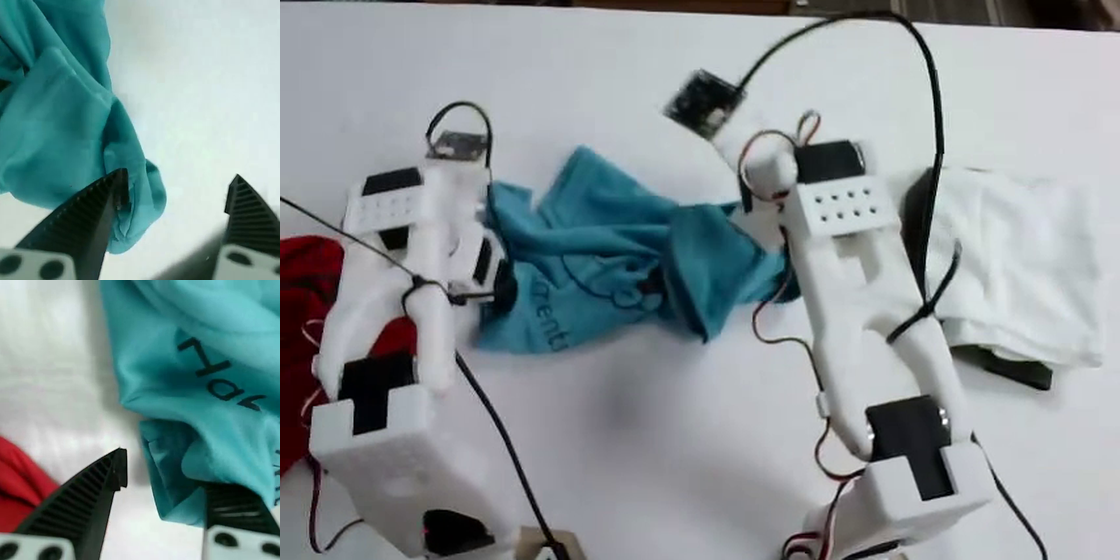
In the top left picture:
distant one of point (235, 15), the teal shirt at (56, 140) ... point (235, 15)
the teal shirt at (56, 140) → point (217, 228) length ... 164 millimetres
distance from camera to point (217, 228) ... 236 millimetres
estimated depth of point (109, 213) ... 112 millimetres
viewer distance to point (253, 133) ... 228 millimetres
point (109, 213) to point (253, 133) straight line ... 165 millimetres
closer: point (140, 71) or point (196, 234) ... point (140, 71)
point (176, 209) camera depth ... 224 millimetres
